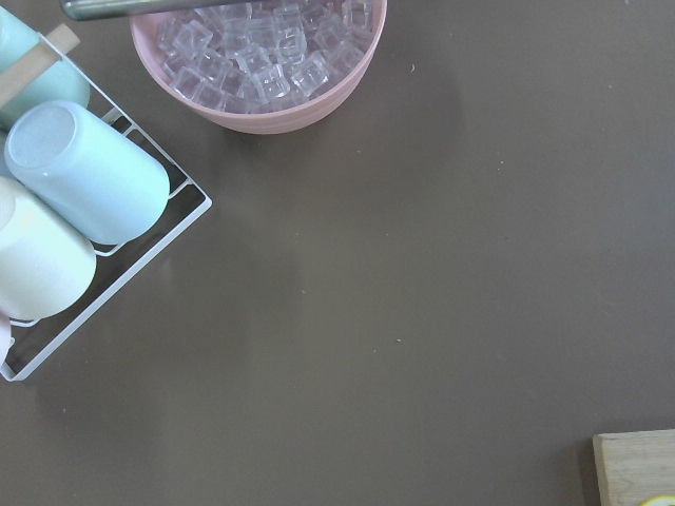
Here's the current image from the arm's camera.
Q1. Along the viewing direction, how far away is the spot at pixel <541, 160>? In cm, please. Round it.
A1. The camera is 44cm from the spot at pixel <541, 160>.

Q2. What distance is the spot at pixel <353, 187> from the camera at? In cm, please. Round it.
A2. Depth: 44cm.

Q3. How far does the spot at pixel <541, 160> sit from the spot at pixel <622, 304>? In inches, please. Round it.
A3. Somewhere around 6in.

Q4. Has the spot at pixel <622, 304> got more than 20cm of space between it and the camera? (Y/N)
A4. Y.

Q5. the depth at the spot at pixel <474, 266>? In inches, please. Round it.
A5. That's 17in.

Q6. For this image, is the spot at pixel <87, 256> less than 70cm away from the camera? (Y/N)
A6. Y.

